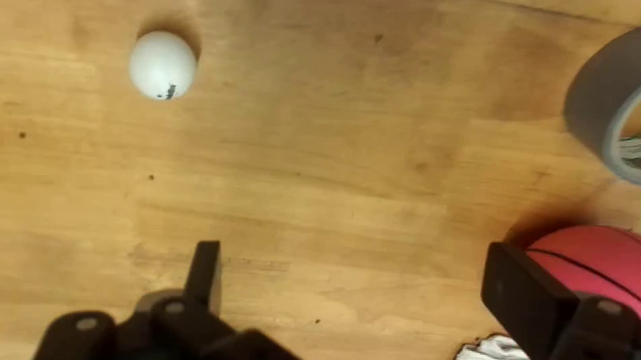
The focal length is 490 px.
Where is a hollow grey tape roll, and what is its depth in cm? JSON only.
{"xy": [602, 93], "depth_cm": 30.1}
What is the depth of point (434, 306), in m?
0.454
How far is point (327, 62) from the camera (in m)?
0.317
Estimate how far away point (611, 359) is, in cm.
9.1
